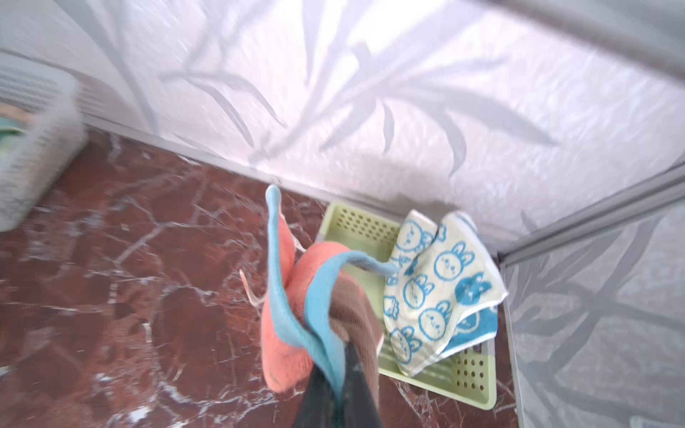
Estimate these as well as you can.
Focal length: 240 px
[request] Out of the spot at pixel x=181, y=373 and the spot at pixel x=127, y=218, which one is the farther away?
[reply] The spot at pixel x=127, y=218, by depth.
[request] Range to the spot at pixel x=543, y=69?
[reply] It's about 0.272 m away.
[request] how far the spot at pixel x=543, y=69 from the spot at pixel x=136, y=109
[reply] Approximately 0.644 m.
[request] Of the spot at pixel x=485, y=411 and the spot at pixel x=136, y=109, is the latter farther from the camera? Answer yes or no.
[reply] Yes
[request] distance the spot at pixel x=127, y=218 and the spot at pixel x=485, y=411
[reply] I'd say 0.669 m.
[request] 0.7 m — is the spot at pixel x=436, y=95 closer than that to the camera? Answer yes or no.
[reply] Yes
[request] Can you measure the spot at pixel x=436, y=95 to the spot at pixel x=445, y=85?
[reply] I'd say 0.016 m.
